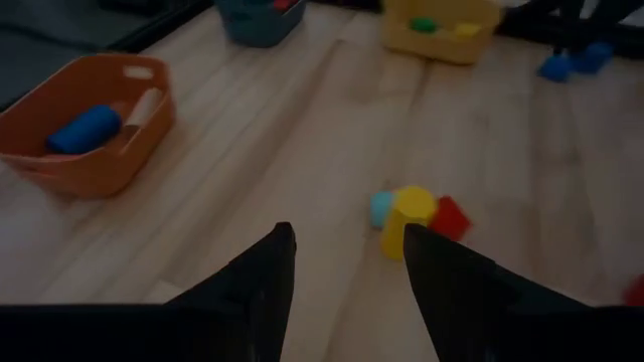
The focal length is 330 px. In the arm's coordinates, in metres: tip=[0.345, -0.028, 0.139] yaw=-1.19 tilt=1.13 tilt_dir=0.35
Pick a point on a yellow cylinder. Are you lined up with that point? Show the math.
Yellow cylinder: at (415, 206)
Spot straight below the gripper: below the picture
Gap right in the picture ≈ 0.054 m
Gap up in the picture ≈ 0.078 m
Picture right, in the arm's axes = (cos(yaw), sin(yaw)) = (cos(-1.19), sin(-1.19)) = (0.372, -0.928)
Picture up, in the arm's axes = (-sin(yaw), cos(yaw)) = (0.928, 0.372)
Move = gap right × picture right + gap up × picture up = 0.054 × (0.372, -0.928) + 0.078 × (0.928, 0.372) = (0.092, -0.021) m
Goal = tip + move = (0.345, -0.028) + (0.092, -0.021) = (0.437, -0.049) m
Distance to move = √(0.092² + (-0.021)²) = 0.094 m
Lined up (within 0.02 m)? 0.094 ≥ 0.02, so no
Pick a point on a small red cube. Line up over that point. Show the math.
Small red cube: at (450, 224)
Spot straight below the gripper: below the picture
Gap right in the picture ≈ 0.089 m
Gap up in the picture ≈ 0.086 m
Picture right, in the arm's axes = (cos(yaw), sin(yaw)) = (cos(-1.19), sin(-1.19)) = (0.372, -0.928)
Picture up, in the arm's axes = (-sin(yaw), cos(yaw)) = (0.928, 0.372)
Move = gap right × picture right + gap up × picture up = 0.089 × (0.372, -0.928) + 0.086 × (0.928, 0.372) = (0.113, -0.051) m
Goal = tip + move = (0.345, -0.028) + (0.113, -0.051) = (0.458, -0.079) m
Distance to move = √(0.113² + (-0.051)²) = 0.124 m
Lined up to begin with (within 0.02 m)? 0.124 ≥ 0.02, so no
